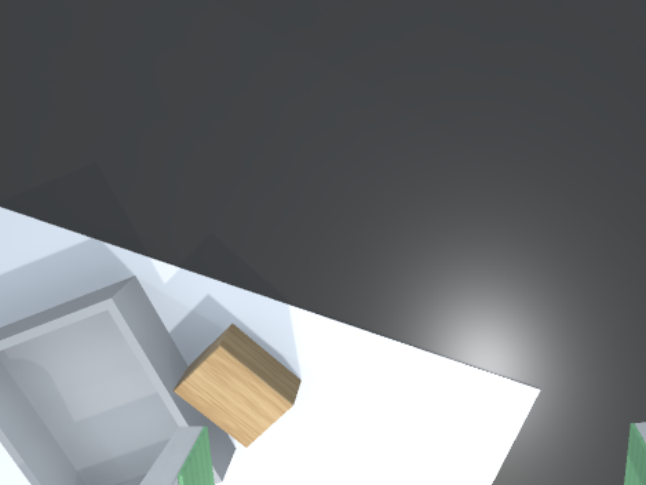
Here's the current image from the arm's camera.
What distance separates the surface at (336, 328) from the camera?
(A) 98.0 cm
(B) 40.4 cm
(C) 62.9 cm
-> B
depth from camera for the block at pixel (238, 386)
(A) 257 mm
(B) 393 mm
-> B
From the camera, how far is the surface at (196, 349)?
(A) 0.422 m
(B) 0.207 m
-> A
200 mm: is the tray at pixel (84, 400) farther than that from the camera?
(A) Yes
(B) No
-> A
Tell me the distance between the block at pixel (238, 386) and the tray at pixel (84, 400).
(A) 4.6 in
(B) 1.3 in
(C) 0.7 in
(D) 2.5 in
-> A
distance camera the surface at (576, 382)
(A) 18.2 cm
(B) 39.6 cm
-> B
